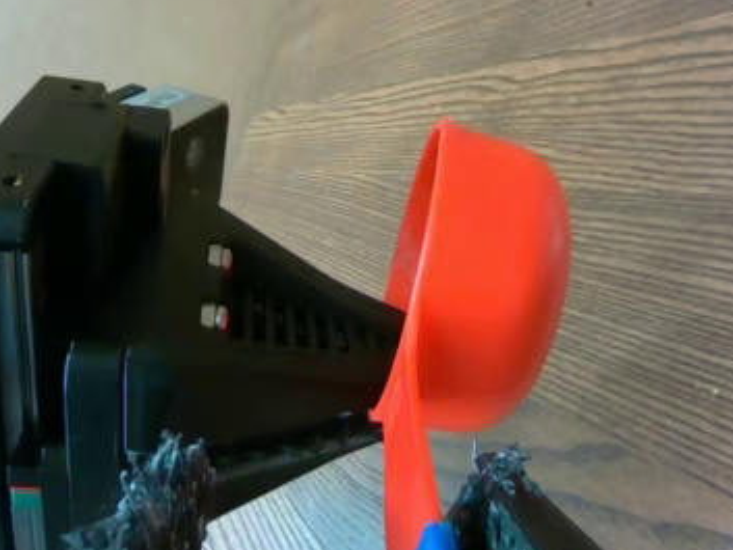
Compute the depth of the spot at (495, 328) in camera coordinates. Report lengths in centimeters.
13.3 cm

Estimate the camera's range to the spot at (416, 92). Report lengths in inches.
17.6 in

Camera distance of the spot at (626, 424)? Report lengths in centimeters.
23.5 cm

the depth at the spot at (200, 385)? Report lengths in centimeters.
11.2 cm

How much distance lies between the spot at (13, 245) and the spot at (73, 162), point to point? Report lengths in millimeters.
20 mm

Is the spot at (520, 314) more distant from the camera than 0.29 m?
no

